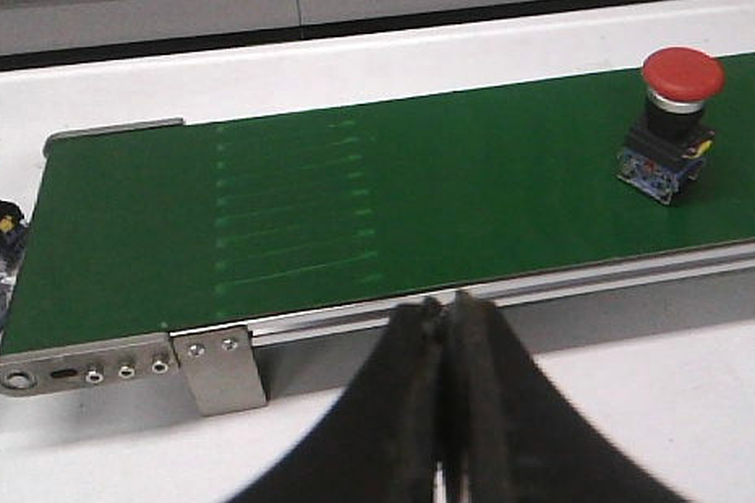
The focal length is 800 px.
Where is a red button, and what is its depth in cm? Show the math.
Position in the image: (681, 73)
Edges: (644, 74), (723, 74)
Size in the image = 723 − 644 = 79 px
Physical size ≈ 3.8 cm
Distance from the camera = focal length × physical size ÷ size in the image = 800 × 3.8 ÷ 79 = 38.5 cm
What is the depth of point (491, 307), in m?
0.107
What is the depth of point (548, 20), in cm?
68.0
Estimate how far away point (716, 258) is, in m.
0.409
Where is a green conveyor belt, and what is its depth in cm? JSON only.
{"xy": [174, 227], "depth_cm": 41.8}
